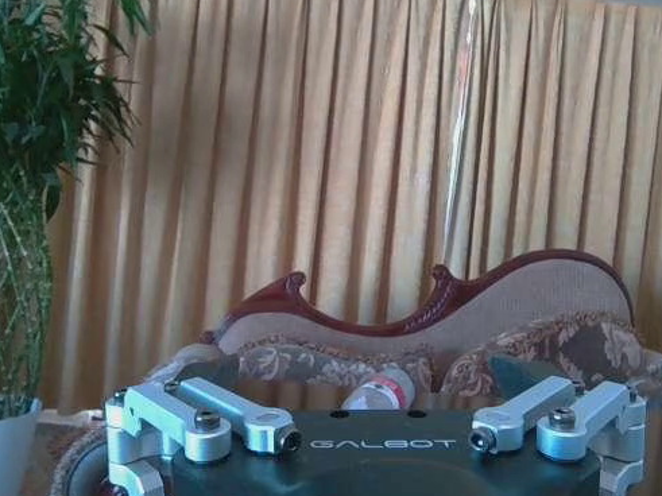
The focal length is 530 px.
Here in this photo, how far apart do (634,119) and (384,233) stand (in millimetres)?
1434

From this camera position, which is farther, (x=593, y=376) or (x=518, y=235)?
(x=518, y=235)

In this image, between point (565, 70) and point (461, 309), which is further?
point (565, 70)

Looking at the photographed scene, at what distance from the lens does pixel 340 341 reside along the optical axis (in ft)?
6.515

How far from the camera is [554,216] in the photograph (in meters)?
2.701

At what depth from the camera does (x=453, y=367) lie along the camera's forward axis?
186.9cm

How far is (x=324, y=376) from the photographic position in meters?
1.779

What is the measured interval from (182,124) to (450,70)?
1339 millimetres

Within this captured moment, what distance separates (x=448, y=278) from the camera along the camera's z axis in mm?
2108

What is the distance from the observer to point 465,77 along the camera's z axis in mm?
2609

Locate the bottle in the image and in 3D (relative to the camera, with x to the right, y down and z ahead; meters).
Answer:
(376, 391), at (0.059, 0.186, 0.689)

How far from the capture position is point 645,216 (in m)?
2.709

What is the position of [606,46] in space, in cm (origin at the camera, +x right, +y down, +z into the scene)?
(141.5, -103.8, 268.4)

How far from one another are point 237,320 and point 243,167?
874 millimetres

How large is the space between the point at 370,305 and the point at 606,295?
106.2 centimetres

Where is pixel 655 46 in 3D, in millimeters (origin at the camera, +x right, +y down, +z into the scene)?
(1681, -1044, 2693)

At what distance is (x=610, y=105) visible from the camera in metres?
2.691

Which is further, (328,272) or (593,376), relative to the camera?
(328,272)
